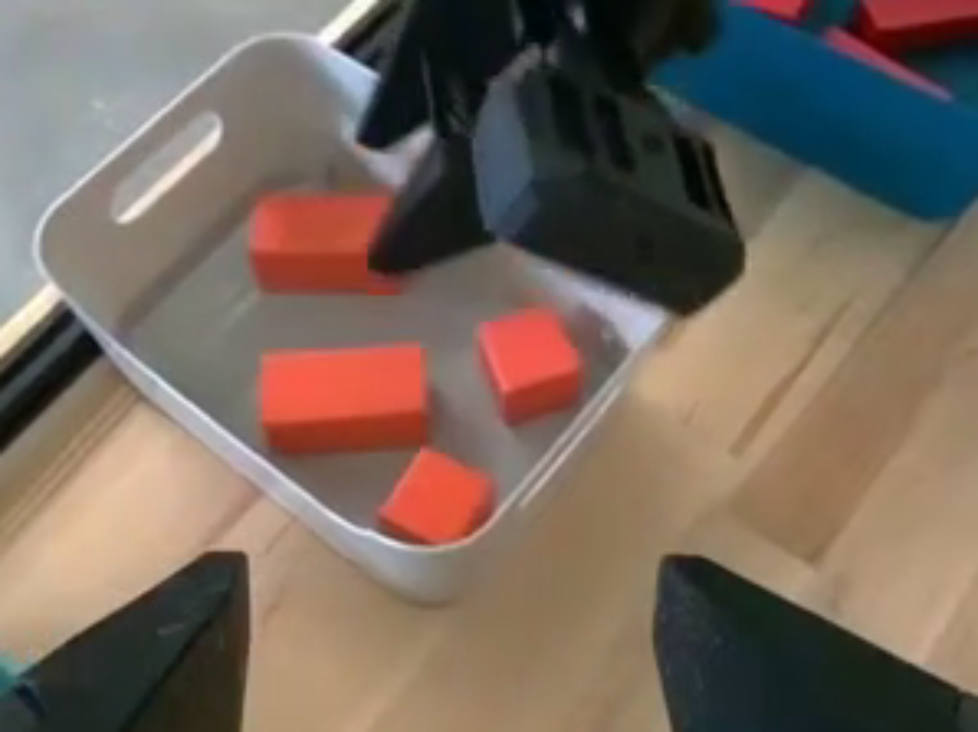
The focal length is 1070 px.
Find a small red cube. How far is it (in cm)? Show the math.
Location: (523, 343)
Edge pixels: (515, 313), (549, 413)
Size in the image = sqrt((549 - 515)^2 + (413 - 313)^2) = 106 px
Real size ≈ 3.9 cm
Distance = focal length * real size / size in the image = 1070 * 3.9 / 106 = 39.4 cm
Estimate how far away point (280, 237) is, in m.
0.421
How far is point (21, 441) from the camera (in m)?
0.423
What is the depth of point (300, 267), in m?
0.426
